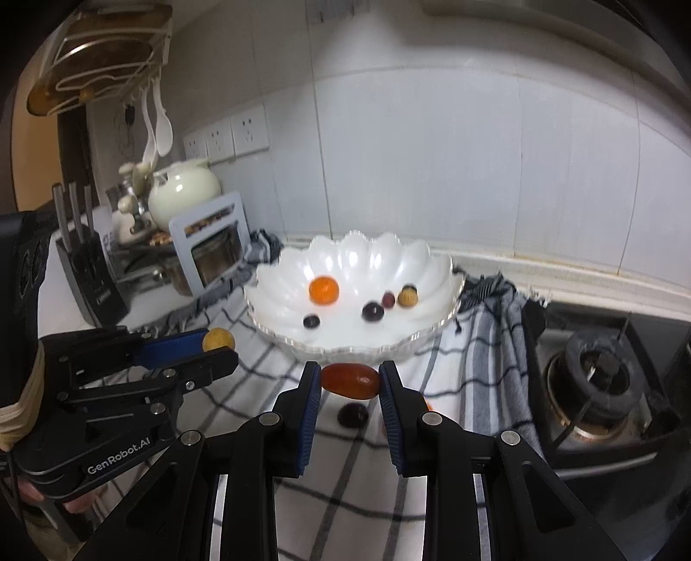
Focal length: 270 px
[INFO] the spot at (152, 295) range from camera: 50.3 centimeters
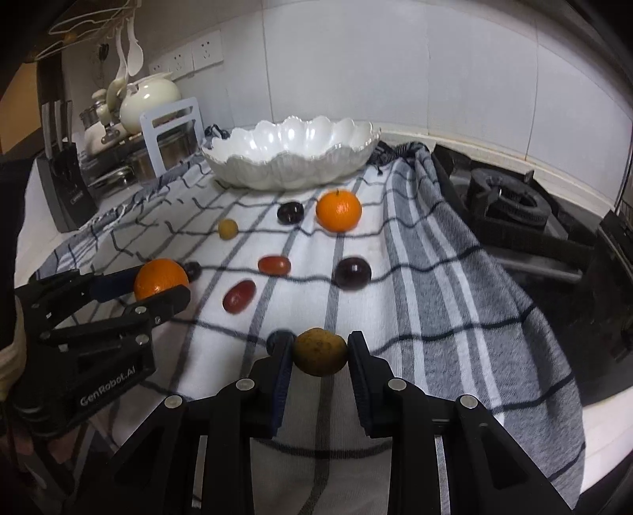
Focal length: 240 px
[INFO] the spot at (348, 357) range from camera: 10.7 centimeters
